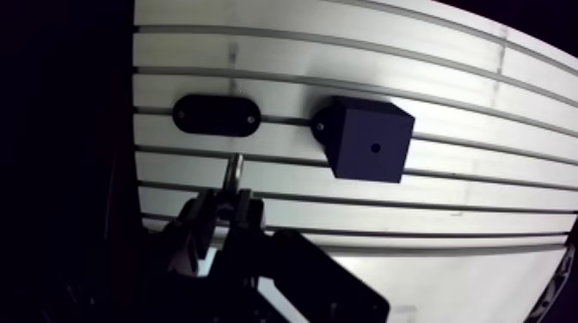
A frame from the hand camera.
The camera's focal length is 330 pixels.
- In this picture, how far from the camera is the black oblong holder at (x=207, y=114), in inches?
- 14.2 in, roughly.
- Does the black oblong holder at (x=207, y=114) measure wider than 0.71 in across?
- Yes
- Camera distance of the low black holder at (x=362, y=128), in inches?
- About 12.5 in.
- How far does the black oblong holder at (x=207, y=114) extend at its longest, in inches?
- Roughly 4.0 in at its longest.
